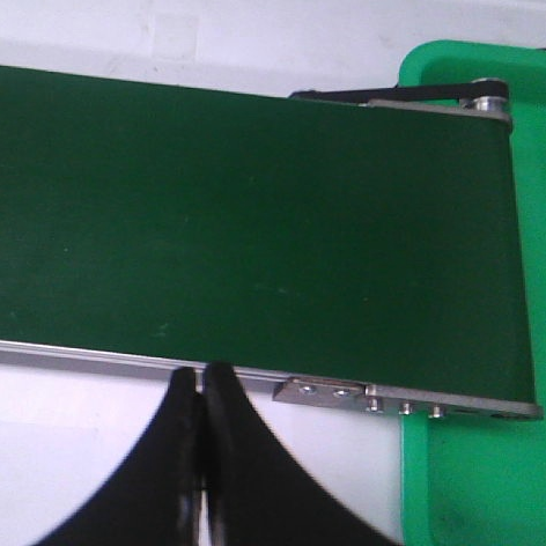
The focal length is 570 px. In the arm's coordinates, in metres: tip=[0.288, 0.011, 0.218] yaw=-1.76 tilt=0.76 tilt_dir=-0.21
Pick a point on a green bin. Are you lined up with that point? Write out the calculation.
Green bin: at (480, 478)
Going straight down, the gripper lands at: (207, 455)
Offset right in the picture ≈ 0.147 m
Offset up in the picture ≈ -0.008 m
Picture right, in the arm's axes = (cos(yaw), sin(yaw)) = (cos(-1.76), sin(-1.76)) = (-0.188, -0.982)
Picture up, in the arm's axes = (-sin(yaw), cos(yaw)) = (0.982, -0.188)
Move = offset right * picture right + offset up * picture up = 0.147 * (-0.188, -0.982) + (-0.008) * (0.982, -0.188) = (-0.035, -0.143) m
Target = tip + move = (0.288, 0.011) + (-0.035, -0.143) = (0.253, -0.132) m
Distance to move = sqrt((-0.035)^2 + (-0.143)^2) = 0.147 m
Lined up (within 0.02 m)? 0.147 >= 0.02, so no
